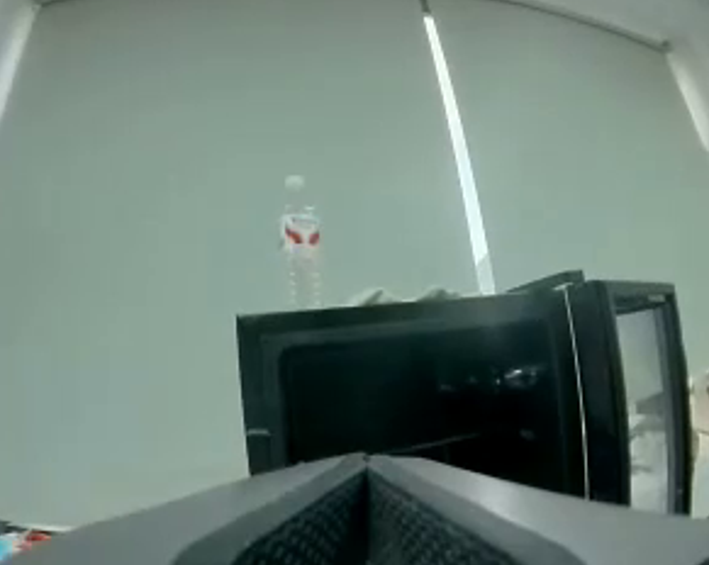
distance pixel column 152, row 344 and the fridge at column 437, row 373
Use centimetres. 93.2 centimetres
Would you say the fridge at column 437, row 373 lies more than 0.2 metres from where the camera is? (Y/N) Y
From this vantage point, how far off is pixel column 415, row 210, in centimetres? 123.4 centimetres
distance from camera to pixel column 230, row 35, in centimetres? 124.6 centimetres
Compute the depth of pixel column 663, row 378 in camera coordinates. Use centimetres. 54.1 centimetres
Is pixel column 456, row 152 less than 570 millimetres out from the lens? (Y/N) N
